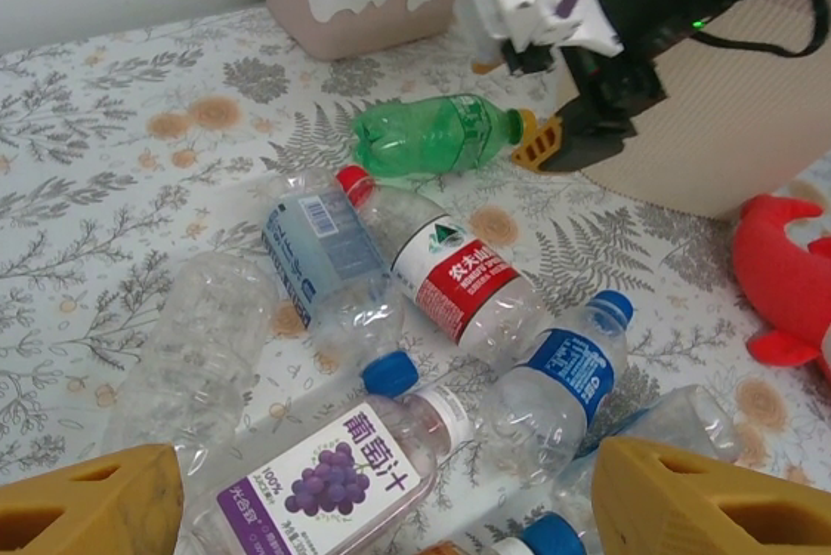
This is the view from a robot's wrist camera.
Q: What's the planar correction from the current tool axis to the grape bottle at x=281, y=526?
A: That's 4.9 centimetres left and 16.8 centimetres down.
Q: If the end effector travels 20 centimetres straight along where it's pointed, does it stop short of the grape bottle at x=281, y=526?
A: no
